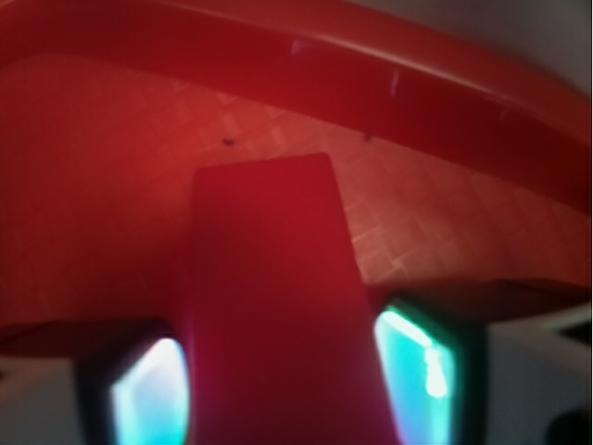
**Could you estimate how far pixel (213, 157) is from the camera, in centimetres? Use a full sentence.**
The distance between the lens and pixel (213, 157) is 7.0 cm.

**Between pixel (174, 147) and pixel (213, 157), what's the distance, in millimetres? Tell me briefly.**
Straight-line distance, pixel (174, 147) to pixel (213, 157): 10 mm.

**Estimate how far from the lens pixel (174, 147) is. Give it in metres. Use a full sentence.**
Pixel (174, 147) sits 0.071 m from the camera.

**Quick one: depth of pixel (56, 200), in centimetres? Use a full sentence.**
The z-distance from the camera to pixel (56, 200) is 6.8 cm.

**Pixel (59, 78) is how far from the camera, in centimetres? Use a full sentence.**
Pixel (59, 78) has a depth from the camera of 7.3 cm.

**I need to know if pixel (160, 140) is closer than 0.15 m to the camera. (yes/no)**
yes

